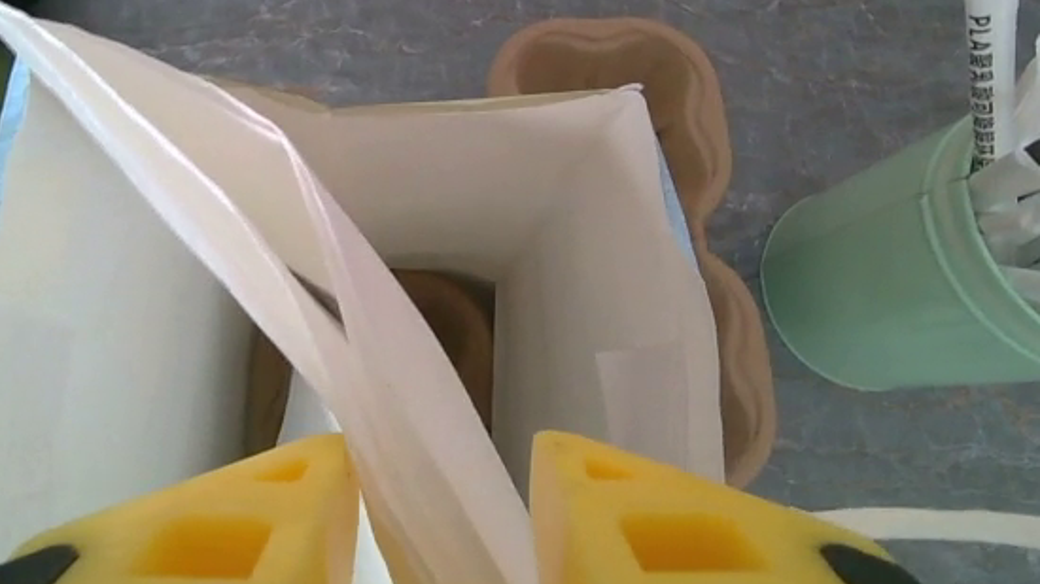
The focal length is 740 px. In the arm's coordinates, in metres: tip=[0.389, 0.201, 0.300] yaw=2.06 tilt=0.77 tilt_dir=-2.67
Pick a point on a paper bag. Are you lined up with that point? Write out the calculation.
Paper bag: pixel (180, 212)
Where the gripper would land, going straight down: (445, 464)
Offset right in the image ≈ -0.038 m
Offset up in the image ≈ 0.033 m
Image right, in the arm's axes = (cos(yaw), sin(yaw)) = (cos(2.06), sin(2.06)) = (-0.470, 0.883)
Image up, in the arm's axes = (-sin(yaw), cos(yaw)) = (-0.883, -0.470)
Move = offset right * image right + offset up * image up = -0.038 * (-0.470, 0.883) + 0.033 * (-0.883, -0.470) = (-0.011, -0.049) m
Target = tip + move = (0.389, 0.201) + (-0.011, -0.049) = (0.378, 0.152) m
Length of the move = sqrt((-0.011)^2 + (-0.049)^2) = 0.050 m
Lined up (within 0.02 m)? 0.050 >= 0.02, so no
